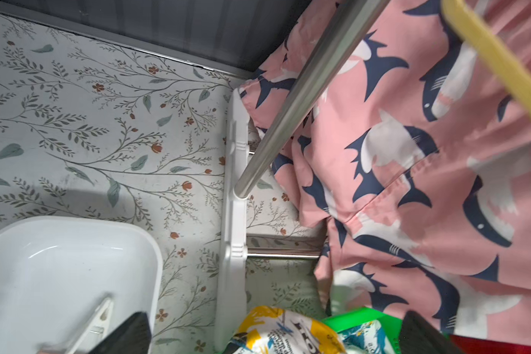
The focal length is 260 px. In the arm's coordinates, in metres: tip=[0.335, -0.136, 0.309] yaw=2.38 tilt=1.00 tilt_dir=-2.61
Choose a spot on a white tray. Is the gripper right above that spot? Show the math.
White tray: at (42, 272)
Spot straight below the gripper: (187, 321)
Gap right in the picture ≈ -0.168 m
Gap up in the picture ≈ 0.047 m
Picture right, in the arm's axes = (cos(yaw), sin(yaw)) = (cos(2.38), sin(2.38)) = (-0.724, 0.690)
Picture up, in the arm's axes = (-sin(yaw), cos(yaw)) = (-0.690, -0.724)
Move = gap right × picture right + gap up × picture up = -0.168 × (-0.724, 0.690) + 0.047 × (-0.690, -0.724) = (0.089, -0.150) m
Target = tip + move = (0.335, -0.136) + (0.089, -0.150) = (0.424, -0.286) m
Distance to move = √(0.089² + (-0.150)²) = 0.174 m
Lined up (within 0.02 m)? 0.174 ≥ 0.02, so no
